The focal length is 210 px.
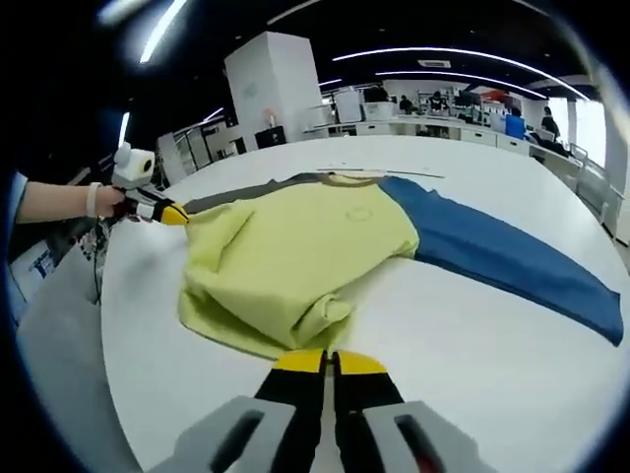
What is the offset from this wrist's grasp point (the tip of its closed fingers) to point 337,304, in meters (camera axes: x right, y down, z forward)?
(-0.003, -0.019, 0.014)

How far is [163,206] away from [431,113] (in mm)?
6002

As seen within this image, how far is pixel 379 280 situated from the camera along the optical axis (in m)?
0.167

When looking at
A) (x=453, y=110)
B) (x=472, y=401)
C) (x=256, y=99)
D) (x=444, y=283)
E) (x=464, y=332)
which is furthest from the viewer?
(x=453, y=110)

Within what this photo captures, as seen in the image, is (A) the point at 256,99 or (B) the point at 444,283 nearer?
(B) the point at 444,283

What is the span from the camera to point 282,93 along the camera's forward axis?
2.086m

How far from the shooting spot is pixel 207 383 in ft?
0.361

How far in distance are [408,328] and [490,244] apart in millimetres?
136

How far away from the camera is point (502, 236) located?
0.562 feet

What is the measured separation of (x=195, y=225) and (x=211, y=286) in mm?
201

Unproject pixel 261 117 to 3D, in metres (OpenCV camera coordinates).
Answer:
(-0.915, -1.920, 2.402)

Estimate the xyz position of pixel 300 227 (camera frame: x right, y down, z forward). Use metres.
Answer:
(-0.029, -0.030, 0.243)

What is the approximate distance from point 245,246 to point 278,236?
0.039m

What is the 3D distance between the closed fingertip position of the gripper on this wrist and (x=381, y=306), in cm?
3.8

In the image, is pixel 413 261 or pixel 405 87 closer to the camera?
pixel 413 261

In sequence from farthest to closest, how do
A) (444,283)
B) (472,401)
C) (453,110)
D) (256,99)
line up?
1. (453,110)
2. (256,99)
3. (444,283)
4. (472,401)

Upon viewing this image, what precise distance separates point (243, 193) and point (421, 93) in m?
6.664

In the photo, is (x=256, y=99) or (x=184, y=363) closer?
(x=184, y=363)

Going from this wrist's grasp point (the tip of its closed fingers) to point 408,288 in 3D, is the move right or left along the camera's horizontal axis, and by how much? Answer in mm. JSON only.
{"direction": "right", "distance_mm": 54}

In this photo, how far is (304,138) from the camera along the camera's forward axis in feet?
8.640

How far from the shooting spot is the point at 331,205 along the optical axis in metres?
0.288

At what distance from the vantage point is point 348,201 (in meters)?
0.290

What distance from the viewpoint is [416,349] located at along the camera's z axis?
0.368 ft

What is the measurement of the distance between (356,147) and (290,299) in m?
0.676

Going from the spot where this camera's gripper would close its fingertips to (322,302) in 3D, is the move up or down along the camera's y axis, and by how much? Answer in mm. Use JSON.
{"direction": "up", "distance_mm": 23}

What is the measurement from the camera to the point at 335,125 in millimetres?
2164

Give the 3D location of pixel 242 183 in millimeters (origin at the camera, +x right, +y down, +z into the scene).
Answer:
(-230, -190, 521)
